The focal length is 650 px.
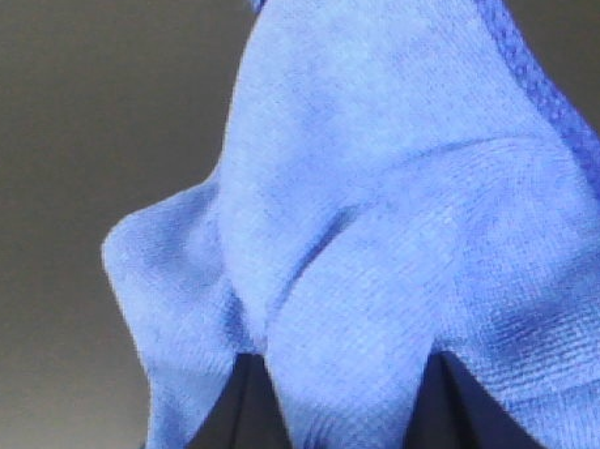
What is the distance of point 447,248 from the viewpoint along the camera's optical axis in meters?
0.126

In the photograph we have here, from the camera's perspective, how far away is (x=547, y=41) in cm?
17.0

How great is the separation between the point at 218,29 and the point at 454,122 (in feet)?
0.248

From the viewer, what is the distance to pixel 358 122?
134mm

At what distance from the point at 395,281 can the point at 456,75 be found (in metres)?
0.057

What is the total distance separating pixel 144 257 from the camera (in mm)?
146

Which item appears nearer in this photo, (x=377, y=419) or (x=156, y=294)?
(x=377, y=419)

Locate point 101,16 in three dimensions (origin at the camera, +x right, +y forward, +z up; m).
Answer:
(-0.055, 0.186, 0.058)

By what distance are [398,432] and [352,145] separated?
0.192ft

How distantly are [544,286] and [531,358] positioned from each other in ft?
0.056

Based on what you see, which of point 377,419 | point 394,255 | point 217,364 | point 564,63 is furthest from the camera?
point 564,63

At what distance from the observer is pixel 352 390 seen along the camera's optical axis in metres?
0.098

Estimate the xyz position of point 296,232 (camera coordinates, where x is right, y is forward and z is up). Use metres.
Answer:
(-0.001, 0.117, -0.002)

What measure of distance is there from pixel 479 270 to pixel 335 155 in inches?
1.49

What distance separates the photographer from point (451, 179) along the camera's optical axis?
0.134m

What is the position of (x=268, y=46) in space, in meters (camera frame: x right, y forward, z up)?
(-0.007, 0.142, 0.039)

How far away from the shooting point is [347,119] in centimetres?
13.3

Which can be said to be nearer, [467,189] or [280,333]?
[280,333]

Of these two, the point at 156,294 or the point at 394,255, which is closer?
the point at 394,255

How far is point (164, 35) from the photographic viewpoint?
0.182 metres

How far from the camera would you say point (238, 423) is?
0.305ft

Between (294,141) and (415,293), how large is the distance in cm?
3.8

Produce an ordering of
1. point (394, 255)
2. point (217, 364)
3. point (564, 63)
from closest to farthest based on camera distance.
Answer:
1. point (394, 255)
2. point (217, 364)
3. point (564, 63)
